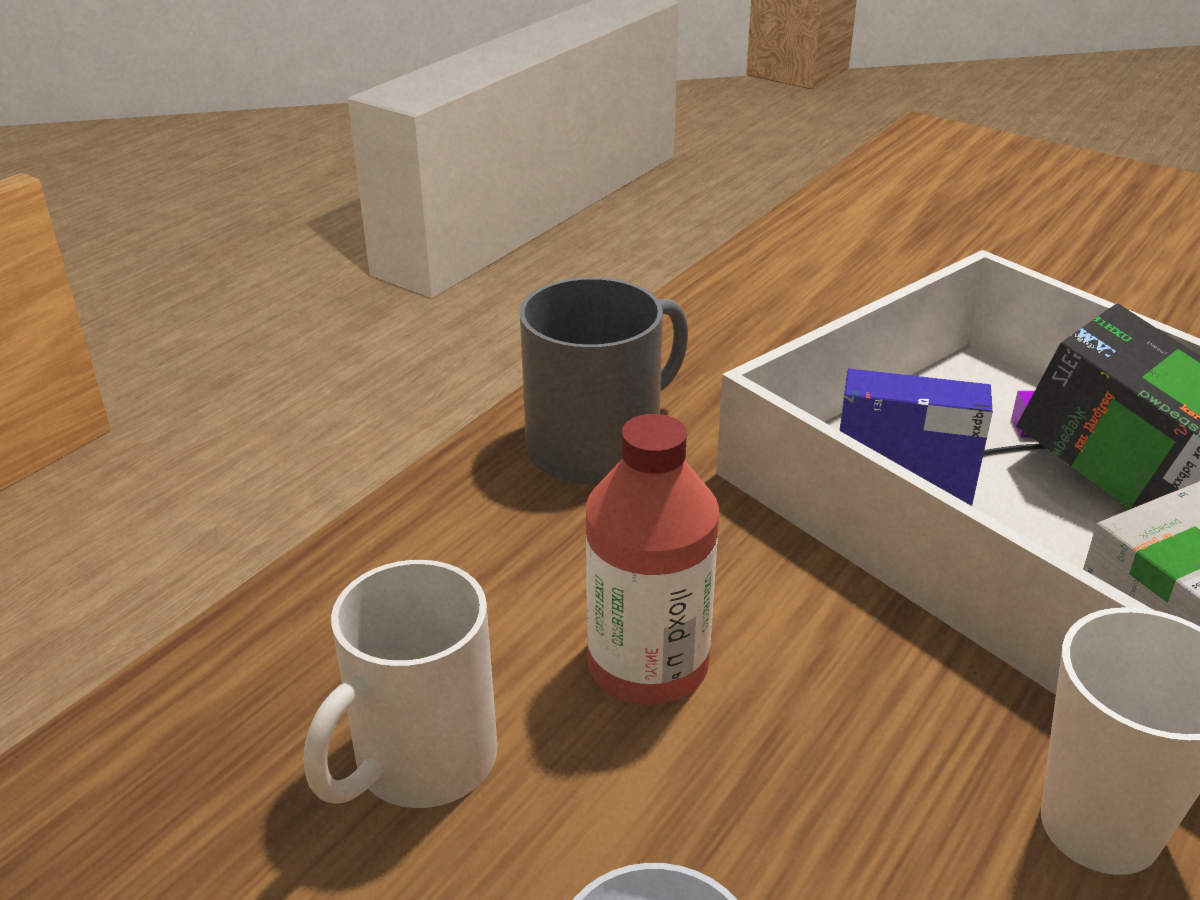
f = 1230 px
viewer distance to the box at (x=921, y=425): 0.71 m.
the box at (x=921, y=425) ↔ the mug at (x=409, y=704) distance: 0.34 m.
line length the bottle at (x=650, y=567) to the surface at (x=181, y=402): 1.72 m.
depth to the surface at (x=375, y=675): 0.53 m.
measured depth of the mug at (x=409, y=704): 0.53 m.
